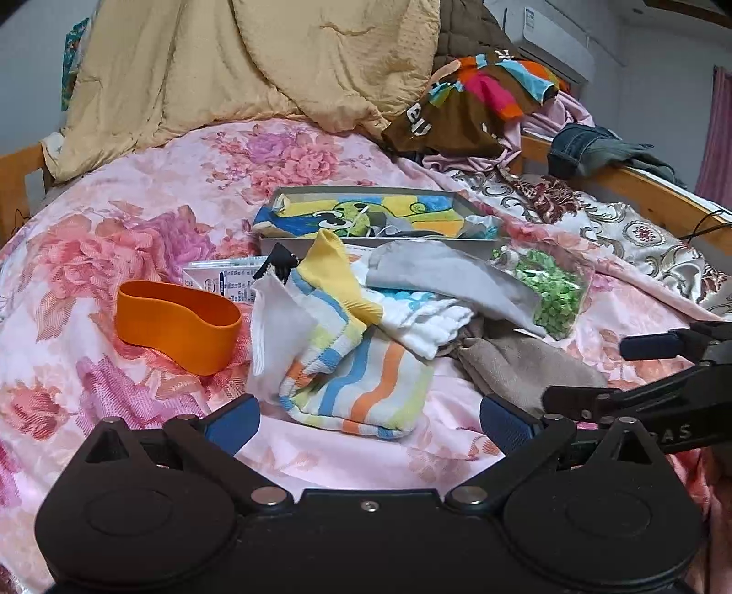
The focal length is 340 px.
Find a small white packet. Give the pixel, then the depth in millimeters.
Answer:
[224,279], 303 millimeters

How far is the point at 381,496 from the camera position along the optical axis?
2.40 inches

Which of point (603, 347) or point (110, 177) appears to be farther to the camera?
point (110, 177)

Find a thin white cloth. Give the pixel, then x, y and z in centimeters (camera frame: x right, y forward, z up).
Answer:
(275, 338), at (-5.1, 17.9, -1.2)

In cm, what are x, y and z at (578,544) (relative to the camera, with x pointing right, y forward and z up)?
(3.5, 4.0, -3.8)

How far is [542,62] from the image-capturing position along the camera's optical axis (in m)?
1.411

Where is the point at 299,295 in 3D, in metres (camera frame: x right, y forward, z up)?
(-0.043, 0.204, 0.012)

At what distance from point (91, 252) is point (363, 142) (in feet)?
2.541

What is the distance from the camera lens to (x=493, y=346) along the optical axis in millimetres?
252

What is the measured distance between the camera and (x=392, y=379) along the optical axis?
0.704 ft

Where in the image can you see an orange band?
(179, 325)

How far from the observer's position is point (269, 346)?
0.178 m

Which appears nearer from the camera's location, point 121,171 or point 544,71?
point 121,171

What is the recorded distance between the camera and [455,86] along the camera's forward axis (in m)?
0.741

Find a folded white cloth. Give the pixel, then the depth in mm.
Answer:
[426,320], 242 mm

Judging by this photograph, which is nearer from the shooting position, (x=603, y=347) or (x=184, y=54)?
(x=603, y=347)

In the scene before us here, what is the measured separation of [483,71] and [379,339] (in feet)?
2.864

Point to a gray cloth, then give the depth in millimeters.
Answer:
[453,283], 267 millimeters

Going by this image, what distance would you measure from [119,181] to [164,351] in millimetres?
376

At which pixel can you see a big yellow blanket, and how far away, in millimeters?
(256,60), 776 millimeters

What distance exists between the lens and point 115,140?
58.1 centimetres

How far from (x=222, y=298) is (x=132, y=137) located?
29.18 inches

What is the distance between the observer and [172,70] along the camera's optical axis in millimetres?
649
